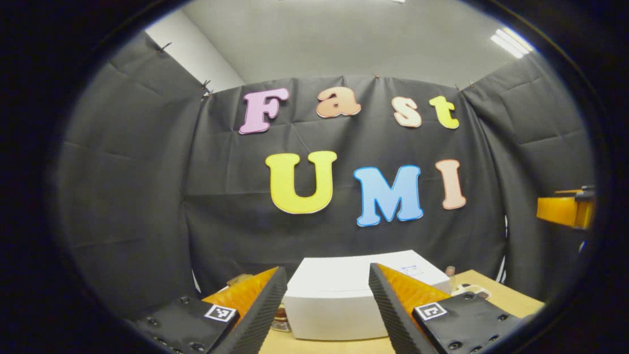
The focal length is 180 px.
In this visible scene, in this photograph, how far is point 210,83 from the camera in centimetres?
112.6

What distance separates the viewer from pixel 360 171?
85.8cm

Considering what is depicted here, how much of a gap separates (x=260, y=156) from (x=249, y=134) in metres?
0.178

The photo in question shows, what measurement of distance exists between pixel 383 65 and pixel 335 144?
1.917 metres

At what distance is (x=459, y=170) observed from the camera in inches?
32.24

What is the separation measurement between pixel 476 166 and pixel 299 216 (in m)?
1.126

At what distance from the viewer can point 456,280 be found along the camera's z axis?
52.8 centimetres

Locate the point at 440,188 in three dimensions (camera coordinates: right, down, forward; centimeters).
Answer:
(68.4, 6.1, 80.7)

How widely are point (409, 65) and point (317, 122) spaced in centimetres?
195.0

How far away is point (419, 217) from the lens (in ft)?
2.555

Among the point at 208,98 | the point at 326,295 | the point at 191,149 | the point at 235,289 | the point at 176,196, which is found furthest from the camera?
the point at 208,98

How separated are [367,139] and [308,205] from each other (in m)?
0.492

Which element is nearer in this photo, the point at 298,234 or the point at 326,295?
the point at 326,295

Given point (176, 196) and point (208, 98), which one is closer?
point (176, 196)

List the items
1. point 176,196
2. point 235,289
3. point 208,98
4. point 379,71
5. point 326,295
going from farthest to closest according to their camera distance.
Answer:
point 379,71
point 208,98
point 176,196
point 326,295
point 235,289

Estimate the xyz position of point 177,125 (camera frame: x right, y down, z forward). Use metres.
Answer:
(-0.777, -0.340, 0.764)

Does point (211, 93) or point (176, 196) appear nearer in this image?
point (176, 196)

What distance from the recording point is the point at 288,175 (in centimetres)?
85.5

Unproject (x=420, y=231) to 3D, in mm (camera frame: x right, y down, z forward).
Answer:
(534, 307, 760)

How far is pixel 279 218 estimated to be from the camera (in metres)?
0.799

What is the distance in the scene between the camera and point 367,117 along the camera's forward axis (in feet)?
3.103

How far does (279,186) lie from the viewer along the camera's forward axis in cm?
83.9

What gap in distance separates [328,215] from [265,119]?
0.697 metres
